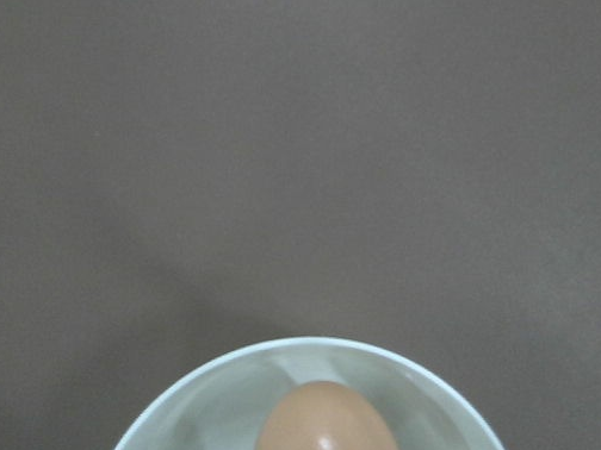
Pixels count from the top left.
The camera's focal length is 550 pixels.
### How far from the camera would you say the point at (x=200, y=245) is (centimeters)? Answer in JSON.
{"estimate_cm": 18.6}

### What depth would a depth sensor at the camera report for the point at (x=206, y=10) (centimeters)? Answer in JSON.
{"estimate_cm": 19.0}

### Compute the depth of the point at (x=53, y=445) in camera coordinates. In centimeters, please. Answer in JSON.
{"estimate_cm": 18.0}

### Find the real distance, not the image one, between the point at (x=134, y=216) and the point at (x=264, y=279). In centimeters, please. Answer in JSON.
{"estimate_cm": 4.8}

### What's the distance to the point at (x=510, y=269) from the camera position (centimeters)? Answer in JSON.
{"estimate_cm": 19.4}

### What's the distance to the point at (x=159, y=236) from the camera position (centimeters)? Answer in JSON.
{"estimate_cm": 18.5}

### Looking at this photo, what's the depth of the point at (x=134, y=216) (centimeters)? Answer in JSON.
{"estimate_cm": 18.5}

